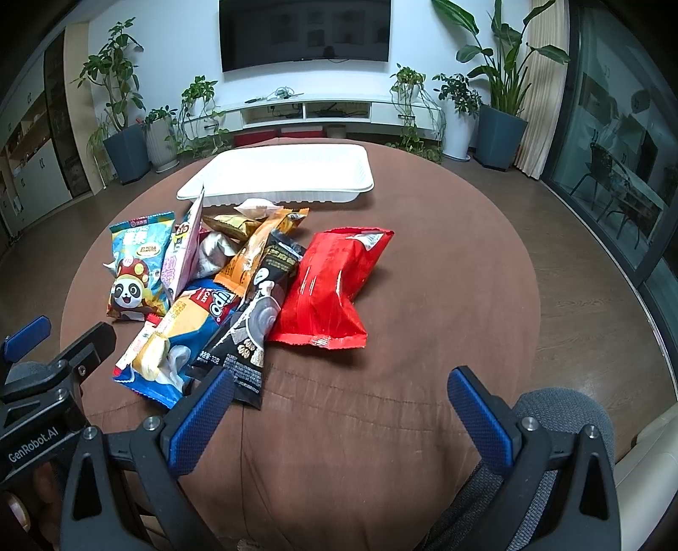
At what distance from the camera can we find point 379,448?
142 mm

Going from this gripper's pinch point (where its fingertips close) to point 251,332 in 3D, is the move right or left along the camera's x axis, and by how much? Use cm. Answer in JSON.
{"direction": "left", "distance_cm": 6.0}

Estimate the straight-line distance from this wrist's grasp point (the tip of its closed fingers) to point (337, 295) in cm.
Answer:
5.7

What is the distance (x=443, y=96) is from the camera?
1482mm

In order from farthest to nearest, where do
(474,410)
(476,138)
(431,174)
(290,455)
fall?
(476,138)
(431,174)
(290,455)
(474,410)

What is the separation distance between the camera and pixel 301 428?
0.496 ft

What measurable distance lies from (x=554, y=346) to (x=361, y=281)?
3.210 feet

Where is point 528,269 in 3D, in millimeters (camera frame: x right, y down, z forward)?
(231, -30, 257)

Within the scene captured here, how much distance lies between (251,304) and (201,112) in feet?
7.352

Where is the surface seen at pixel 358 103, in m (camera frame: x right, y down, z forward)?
(0.144, -1.496, 1.642)

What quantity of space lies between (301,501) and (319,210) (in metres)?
0.305

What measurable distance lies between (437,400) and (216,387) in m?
0.143

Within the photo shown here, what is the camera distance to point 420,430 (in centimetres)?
14.9

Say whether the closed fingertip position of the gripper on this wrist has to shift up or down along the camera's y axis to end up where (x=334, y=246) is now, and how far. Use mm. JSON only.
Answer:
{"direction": "up", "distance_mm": 73}

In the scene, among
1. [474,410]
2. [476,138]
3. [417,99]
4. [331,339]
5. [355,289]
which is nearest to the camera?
[474,410]

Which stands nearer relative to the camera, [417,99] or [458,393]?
[458,393]

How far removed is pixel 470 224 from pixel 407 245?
0.384 feet

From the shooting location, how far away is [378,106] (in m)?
1.521

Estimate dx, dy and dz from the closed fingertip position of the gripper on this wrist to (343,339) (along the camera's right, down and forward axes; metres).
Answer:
(0.001, -0.006, 0.043)

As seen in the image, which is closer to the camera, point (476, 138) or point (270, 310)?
point (270, 310)

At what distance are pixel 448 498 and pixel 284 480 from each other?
10.3 cm

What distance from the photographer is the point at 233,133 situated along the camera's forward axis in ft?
5.554

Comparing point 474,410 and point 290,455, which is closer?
point 474,410

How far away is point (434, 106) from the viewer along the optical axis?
1.517 m

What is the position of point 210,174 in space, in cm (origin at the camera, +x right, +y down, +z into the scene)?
(-22.9, -21.1, 38.6)

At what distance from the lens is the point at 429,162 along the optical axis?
0.459 m

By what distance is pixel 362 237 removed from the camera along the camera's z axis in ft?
0.668
